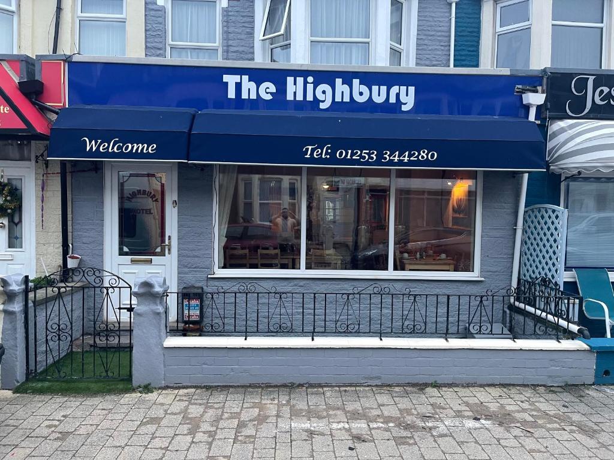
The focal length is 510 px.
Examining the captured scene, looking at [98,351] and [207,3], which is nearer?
[98,351]

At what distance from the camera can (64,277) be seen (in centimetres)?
710

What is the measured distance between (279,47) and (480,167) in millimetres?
3581

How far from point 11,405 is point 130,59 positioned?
4559mm

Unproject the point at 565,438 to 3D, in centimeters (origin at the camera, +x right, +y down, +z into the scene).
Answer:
(226, 182, 446)

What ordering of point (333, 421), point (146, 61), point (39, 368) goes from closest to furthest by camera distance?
point (333, 421), point (39, 368), point (146, 61)

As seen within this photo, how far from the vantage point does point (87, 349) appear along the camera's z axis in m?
6.61

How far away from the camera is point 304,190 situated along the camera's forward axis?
7.54 metres

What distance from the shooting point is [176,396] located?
523 cm

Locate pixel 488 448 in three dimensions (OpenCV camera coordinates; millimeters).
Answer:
(1513, 1828, 4258)

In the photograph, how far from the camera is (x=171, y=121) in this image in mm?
6707

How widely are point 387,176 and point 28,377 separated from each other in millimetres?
5271

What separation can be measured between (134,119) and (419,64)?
175 inches

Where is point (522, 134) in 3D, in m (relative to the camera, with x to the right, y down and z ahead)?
(2.86, -1.27, 6.78)

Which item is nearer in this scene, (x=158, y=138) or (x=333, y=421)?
(x=333, y=421)

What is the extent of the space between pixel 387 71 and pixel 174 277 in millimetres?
4227

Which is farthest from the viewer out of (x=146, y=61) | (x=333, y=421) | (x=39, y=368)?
(x=146, y=61)

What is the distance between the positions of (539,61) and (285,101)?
390 centimetres

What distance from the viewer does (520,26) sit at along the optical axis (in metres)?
8.05

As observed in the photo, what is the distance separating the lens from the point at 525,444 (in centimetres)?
433

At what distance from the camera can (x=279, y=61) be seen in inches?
311

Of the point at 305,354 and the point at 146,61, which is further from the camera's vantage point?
the point at 146,61

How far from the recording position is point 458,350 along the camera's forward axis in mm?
5480
